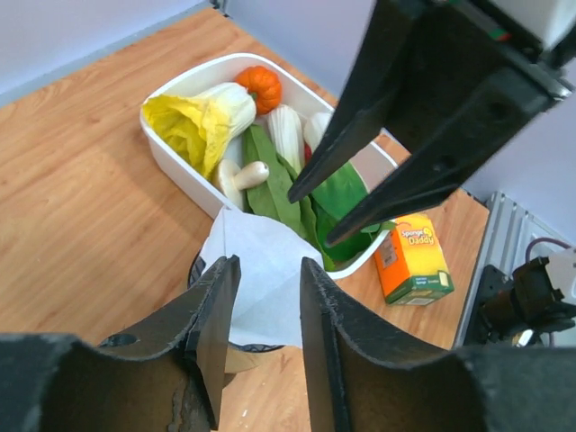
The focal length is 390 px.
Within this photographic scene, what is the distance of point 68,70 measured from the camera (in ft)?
1.91

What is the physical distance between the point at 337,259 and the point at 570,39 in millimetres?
359

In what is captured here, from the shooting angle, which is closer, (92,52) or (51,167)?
(51,167)

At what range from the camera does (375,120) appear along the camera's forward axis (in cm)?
21.9

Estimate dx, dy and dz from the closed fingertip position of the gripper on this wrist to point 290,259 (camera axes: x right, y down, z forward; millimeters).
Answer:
(10, 15, 151)

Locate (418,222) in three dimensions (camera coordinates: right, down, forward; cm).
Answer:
(19.3, 1.0, 59.0)

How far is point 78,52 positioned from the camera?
1.965 feet

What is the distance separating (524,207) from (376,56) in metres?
0.79

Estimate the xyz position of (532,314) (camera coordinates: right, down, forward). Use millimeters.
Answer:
(328, 133, 534)

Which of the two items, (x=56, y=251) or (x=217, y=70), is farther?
(x=217, y=70)

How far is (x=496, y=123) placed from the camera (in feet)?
0.52

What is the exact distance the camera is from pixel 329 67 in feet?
2.75

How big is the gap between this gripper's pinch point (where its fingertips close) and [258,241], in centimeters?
14.4

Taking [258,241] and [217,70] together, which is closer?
[258,241]

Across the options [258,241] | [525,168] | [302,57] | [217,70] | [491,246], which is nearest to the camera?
[258,241]

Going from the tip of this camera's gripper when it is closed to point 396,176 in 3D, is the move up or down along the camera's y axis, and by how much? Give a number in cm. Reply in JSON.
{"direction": "up", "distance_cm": 3.8}

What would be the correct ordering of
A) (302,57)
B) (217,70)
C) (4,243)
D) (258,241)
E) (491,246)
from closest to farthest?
(258,241) < (4,243) < (217,70) < (491,246) < (302,57)

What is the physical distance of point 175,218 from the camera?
518 millimetres

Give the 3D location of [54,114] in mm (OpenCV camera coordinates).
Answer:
(-328, -142, 528)

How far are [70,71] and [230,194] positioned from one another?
332mm

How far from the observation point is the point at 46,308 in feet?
1.32

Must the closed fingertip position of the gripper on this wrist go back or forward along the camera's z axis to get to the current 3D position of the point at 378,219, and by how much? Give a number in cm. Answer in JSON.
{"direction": "forward", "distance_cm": 8.2}

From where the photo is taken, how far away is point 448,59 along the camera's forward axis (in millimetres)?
176

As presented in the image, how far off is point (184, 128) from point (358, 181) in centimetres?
24.3

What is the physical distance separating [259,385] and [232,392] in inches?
1.30

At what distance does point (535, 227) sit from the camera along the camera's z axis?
817mm

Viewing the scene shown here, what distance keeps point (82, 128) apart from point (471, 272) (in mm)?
658
